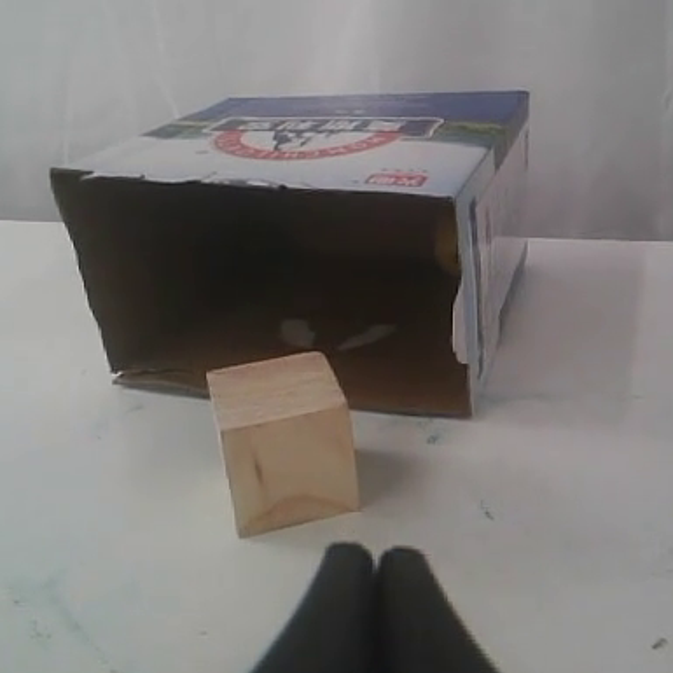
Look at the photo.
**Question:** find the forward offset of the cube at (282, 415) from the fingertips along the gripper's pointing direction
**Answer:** approx. 25.7 centimetres

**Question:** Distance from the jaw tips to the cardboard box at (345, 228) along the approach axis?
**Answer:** approx. 35.5 centimetres

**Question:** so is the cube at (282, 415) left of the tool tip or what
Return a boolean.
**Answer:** true

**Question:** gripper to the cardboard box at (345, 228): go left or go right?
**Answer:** left

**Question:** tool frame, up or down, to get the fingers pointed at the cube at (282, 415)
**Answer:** down

